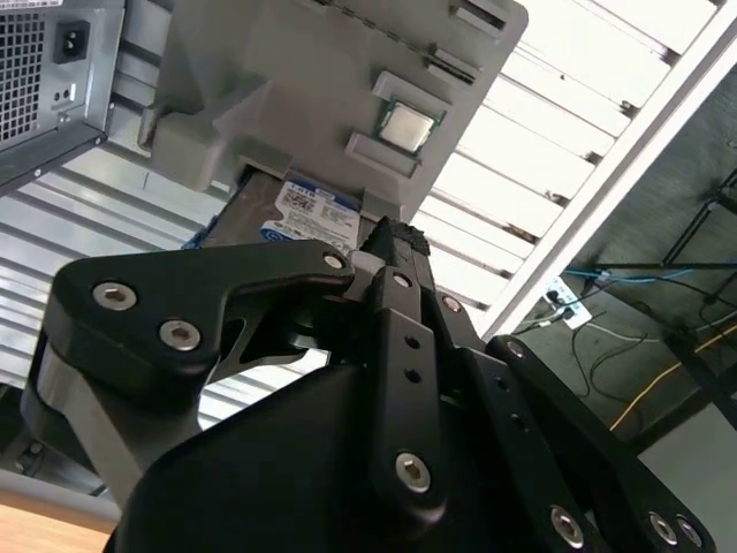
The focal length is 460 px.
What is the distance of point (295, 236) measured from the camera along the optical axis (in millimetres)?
277

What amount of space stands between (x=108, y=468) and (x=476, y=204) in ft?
1.142

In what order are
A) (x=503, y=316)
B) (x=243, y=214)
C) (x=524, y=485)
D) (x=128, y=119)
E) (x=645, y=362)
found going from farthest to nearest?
(x=645, y=362) → (x=503, y=316) → (x=128, y=119) → (x=243, y=214) → (x=524, y=485)

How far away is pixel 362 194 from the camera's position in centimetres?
36.7

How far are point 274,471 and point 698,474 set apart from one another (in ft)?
6.388

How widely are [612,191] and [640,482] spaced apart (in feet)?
1.086

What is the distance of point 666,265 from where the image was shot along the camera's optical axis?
119.0cm

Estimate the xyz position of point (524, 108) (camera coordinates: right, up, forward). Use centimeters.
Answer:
(11.7, 12.3, 33.7)

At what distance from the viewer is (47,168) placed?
0.971 feet

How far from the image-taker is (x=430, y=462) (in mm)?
66

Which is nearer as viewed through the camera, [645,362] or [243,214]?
[243,214]

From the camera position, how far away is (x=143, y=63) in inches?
13.01

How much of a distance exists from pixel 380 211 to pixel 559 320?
130.4 centimetres

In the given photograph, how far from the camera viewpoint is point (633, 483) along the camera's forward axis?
86mm

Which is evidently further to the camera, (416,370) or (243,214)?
(243,214)

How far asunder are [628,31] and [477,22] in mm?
112

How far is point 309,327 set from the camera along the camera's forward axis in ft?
0.356

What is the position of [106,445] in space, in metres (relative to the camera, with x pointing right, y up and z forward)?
(-0.039, -0.025, 0.067)

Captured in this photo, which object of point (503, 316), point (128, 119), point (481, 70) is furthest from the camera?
point (503, 316)

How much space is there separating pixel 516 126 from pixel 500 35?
0.249 ft

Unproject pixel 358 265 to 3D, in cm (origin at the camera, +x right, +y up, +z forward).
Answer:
(-0.2, 0.3, 12.9)

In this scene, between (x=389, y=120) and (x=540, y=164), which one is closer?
(x=389, y=120)

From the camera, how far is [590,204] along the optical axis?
376mm
